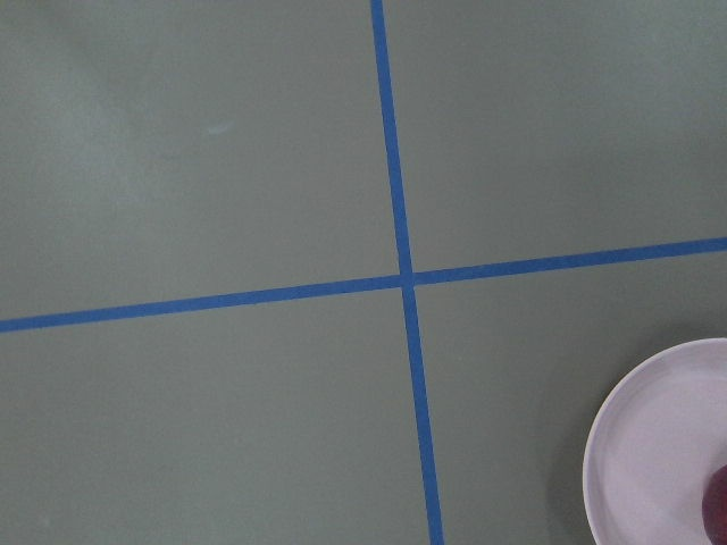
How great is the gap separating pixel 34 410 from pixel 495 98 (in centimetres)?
45.7

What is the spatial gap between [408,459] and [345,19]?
0.365 metres

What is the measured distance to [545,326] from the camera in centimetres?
40.7

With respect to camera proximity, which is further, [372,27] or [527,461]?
[372,27]

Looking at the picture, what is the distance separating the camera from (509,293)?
41.2 centimetres

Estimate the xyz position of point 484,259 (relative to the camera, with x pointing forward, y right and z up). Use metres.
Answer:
(0.417, 0.096, 0.012)

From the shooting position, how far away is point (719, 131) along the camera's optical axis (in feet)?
1.357

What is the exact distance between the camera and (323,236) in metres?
0.429

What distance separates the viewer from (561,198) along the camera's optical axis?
418 mm

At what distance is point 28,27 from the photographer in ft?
1.552

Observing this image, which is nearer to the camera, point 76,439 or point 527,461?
point 527,461

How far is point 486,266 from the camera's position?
16.38 inches

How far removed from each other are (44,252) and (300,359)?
0.238 m

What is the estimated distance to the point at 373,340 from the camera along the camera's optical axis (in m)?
0.416

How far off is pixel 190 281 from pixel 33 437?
181 millimetres

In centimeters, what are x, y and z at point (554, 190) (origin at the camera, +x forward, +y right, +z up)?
(41.9, 15.2, 6.7)

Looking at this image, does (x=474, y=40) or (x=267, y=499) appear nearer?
(x=267, y=499)

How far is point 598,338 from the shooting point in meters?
0.403

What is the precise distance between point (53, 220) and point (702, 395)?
53.4cm

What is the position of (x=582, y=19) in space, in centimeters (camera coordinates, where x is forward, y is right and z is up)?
(43.3, 18.0, 21.0)

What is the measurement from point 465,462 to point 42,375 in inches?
13.74
